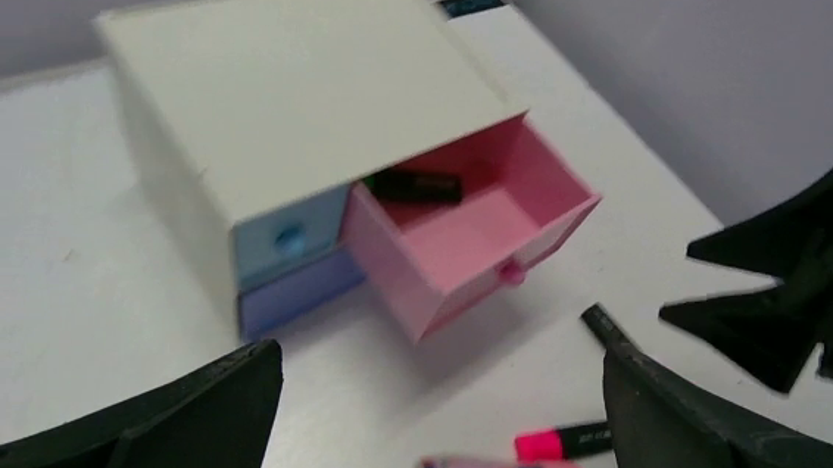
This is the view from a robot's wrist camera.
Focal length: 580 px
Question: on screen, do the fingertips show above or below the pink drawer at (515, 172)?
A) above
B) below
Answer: B)

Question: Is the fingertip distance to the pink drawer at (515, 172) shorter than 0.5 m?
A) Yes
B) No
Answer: A)

